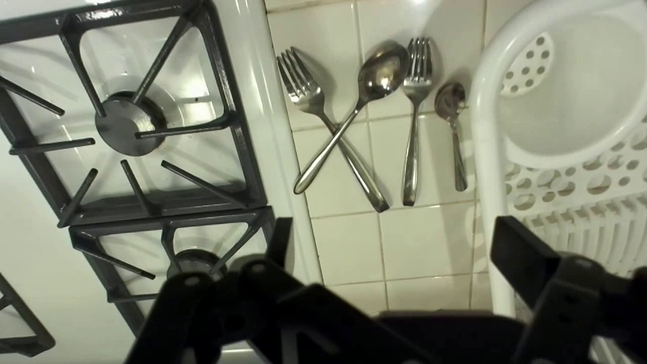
Width-wise, the tile comes in at 8.0 centimeters.
